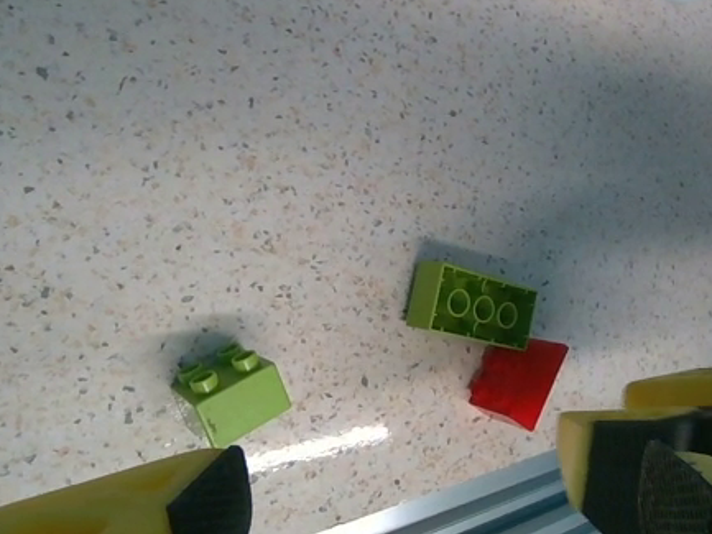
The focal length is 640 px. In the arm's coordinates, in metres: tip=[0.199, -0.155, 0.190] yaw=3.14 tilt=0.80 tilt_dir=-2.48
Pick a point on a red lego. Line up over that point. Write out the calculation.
Red lego: pixel (512, 383)
Going straight down, the gripper lands at: (139, 335)
Gap right in the picture ≈ 0.166 m
Gap up in the picture ≈ -0.035 m
Picture right, in the arm's axes = (cos(yaw), sin(yaw)) = (cos(3.14), sin(3.14)) = (-1.000, 0.002)
Picture up, in the arm's axes = (-sin(yaw), cos(yaw)) = (-0.002, -1.000)
Move = gap right * picture right + gap up * picture up = 0.166 * (-1.000, 0.002) + (-0.035) * (-0.002, -1.000) = (-0.166, 0.035) m
Target = tip + move = (0.199, -0.155) + (-0.166, 0.035) = (0.033, -0.120) m
Length of the move = sqrt((-0.166)^2 + 0.035^2) = 0.170 m
Lined up before moving (within 0.02 m)? 0.170 >= 0.02, so no
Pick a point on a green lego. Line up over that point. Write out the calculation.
Green lego: pixel (457, 301)
Going straight down, the gripper lands at: (139, 335)
Gap right in the picture ≈ 0.136 m
Gap up in the picture ≈ 0.007 m
Picture right, in the arm's axes = (cos(yaw), sin(yaw)) = (cos(3.14), sin(3.14)) = (-1.000, 0.002)
Picture up, in the arm's axes = (-sin(yaw), cos(yaw)) = (-0.002, -1.000)
Move = gap right * picture right + gap up * picture up = 0.136 * (-1.000, 0.002) + 0.007 * (-0.002, -1.000) = (-0.136, -0.007) m
Target = tip + move = (0.199, -0.155) + (-0.136, -0.007) = (0.063, -0.162) m
Length of the move = sqrt((-0.136)^2 + (-0.007)^2) = 0.136 m
Lined up before moving (within 0.02 m)? 0.136 >= 0.02, so no
